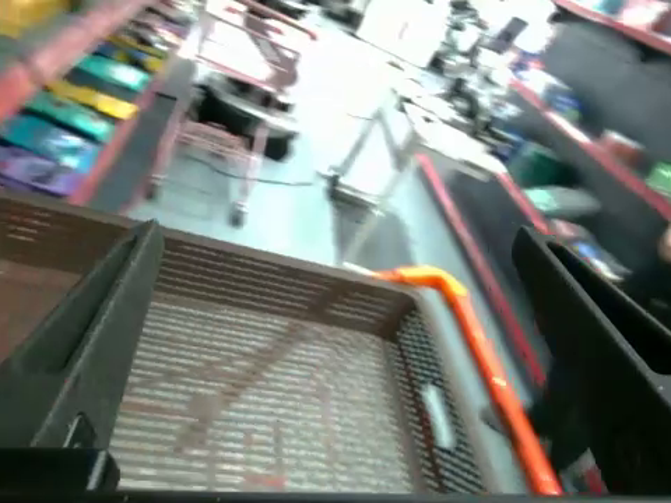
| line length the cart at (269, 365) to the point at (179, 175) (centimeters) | 169.2 |
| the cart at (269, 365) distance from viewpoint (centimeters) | 51.5 |
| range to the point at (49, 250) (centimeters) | 46.3 |
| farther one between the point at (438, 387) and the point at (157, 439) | point at (438, 387) |
